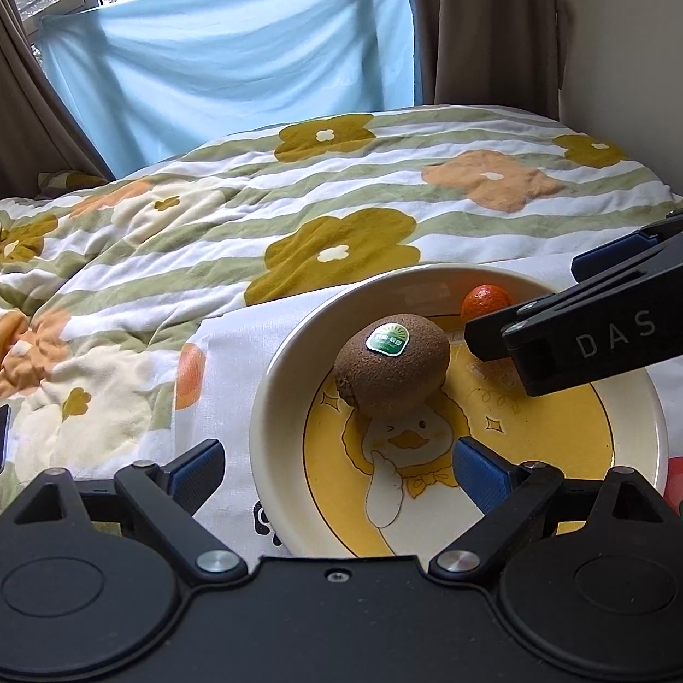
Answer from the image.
[request] Is the brown kiwi wider than 0.086 meters across? Return JSON.
[reply] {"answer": false}
[request] The location of the cream plate at <346, 484>: how do I move the brown kiwi at <383, 386> there, using the camera's left/right, up/down and forward/back? In metres, please. Use signs: + is right and down and forward. Return JSON.
[reply] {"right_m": -0.016, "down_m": 0.046, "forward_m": 0.002}
